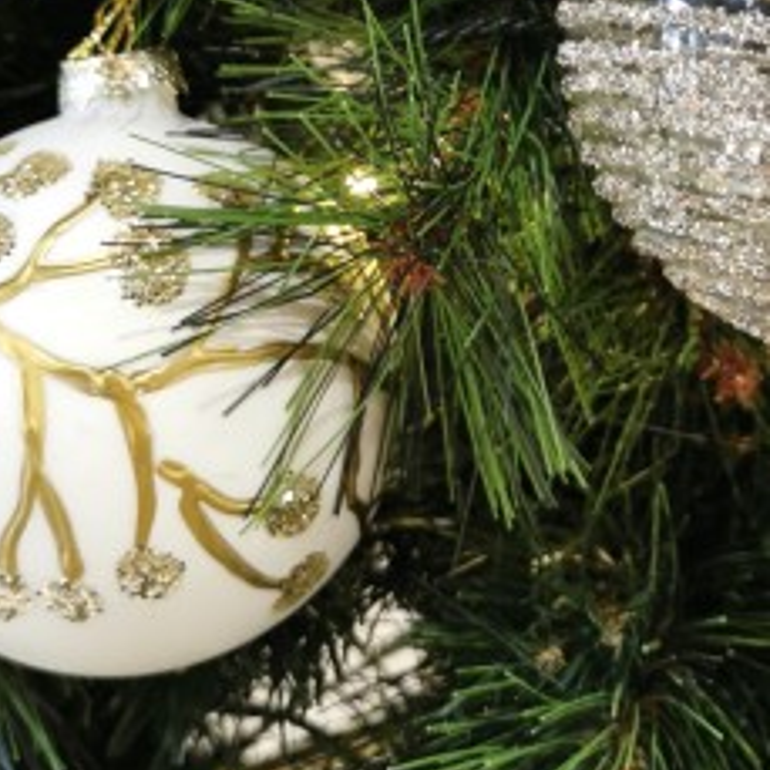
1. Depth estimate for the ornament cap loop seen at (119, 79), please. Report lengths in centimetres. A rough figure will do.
Looks like 45 cm.
